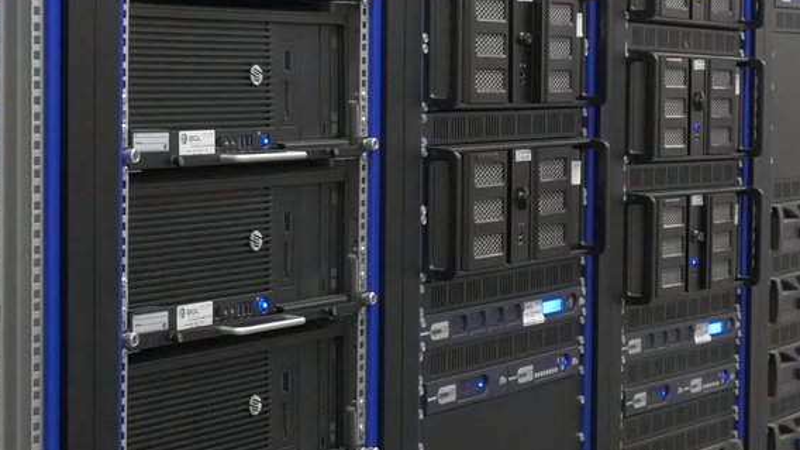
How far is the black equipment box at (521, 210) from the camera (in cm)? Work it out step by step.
Opposite edges: (423, 206), (588, 206)
Real size ≈ 25.9 cm
Size in pixels = 588 - 423 = 165 px
Focal length ≈ 1690 px
Depth = focal length · real size / size in pixels = 1690 · 25.9 / 165 = 265.3 cm
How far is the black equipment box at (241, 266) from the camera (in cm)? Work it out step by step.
Opposite edges: (126, 253), (354, 253)
Real size ≈ 29.6 cm
Size in pixels = 354 - 126 = 228 px
Depth = focal length · real size / size in pixels = 1690 · 29.6 / 228 = 219.4 cm
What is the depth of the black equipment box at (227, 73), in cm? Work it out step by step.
Opposite edges: (126, 80), (357, 80)
Real size ≈ 29.9 cm
Size in pixels = 357 - 126 = 231 px
Depth = focal length · real size / size in pixels = 1690 · 29.9 / 231 = 218.7 cm
